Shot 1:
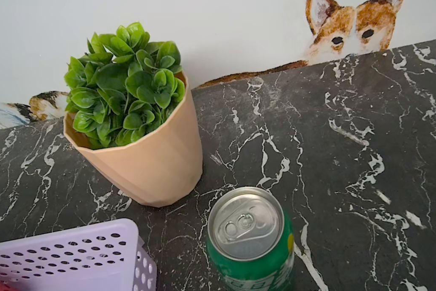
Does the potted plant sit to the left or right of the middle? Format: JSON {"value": "left"}
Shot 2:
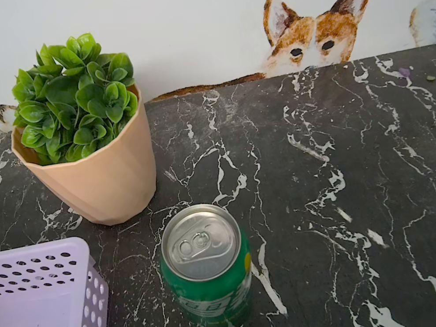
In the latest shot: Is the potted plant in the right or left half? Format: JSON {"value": "left"}
